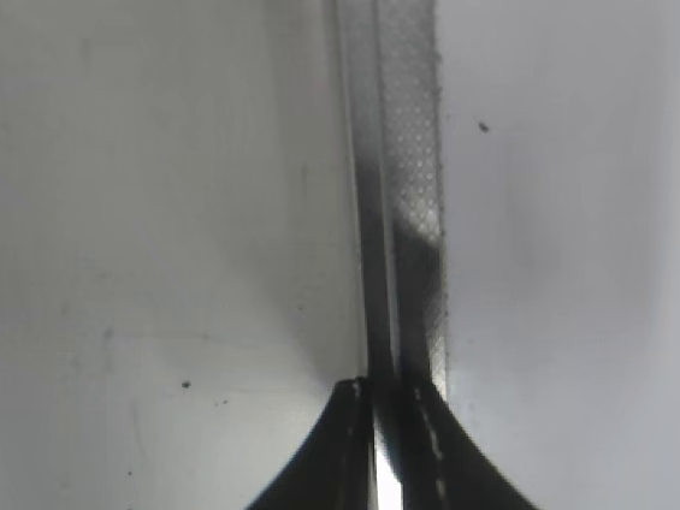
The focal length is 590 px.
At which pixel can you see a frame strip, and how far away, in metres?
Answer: (407, 181), 0.103 meters
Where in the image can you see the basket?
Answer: I'd need a view that shows the basket, and this one doesn't.
